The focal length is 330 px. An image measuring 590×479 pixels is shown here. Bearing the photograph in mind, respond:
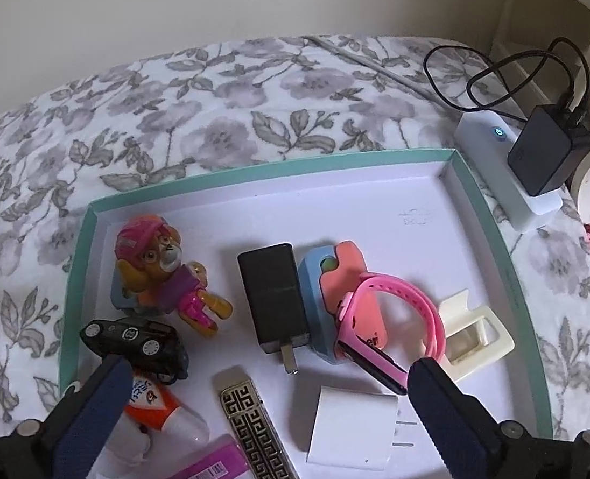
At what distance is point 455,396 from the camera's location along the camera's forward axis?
0.252 ft

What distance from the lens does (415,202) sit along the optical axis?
0.24 m

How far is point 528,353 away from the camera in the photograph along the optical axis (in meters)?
0.16

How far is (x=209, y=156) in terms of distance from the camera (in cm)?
27.4

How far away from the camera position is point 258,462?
14.4cm

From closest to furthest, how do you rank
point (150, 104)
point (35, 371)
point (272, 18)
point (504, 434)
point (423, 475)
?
point (504, 434)
point (423, 475)
point (35, 371)
point (150, 104)
point (272, 18)

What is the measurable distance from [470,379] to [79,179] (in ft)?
1.22

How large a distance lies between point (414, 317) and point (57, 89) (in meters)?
0.57

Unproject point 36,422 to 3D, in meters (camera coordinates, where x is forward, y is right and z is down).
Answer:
(0.055, -0.065, 0.046)

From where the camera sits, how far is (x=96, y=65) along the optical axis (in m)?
0.40

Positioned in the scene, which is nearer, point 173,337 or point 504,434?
point 504,434

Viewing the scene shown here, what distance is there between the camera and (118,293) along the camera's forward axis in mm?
192

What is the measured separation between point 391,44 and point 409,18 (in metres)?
0.09

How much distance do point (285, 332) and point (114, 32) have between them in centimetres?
48.3

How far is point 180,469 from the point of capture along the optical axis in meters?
0.15

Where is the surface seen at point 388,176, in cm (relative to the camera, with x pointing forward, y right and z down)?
(24.8, 7.3, -4.9)

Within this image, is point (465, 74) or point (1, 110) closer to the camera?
point (465, 74)

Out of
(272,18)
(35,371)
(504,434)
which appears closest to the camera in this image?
(504,434)

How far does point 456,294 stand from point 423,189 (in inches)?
4.13

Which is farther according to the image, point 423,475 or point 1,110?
point 1,110

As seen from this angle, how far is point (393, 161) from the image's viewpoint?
0.24 metres

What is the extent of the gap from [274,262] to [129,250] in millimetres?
80

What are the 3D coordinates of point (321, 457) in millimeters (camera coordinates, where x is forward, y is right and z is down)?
(135, 15, 105)
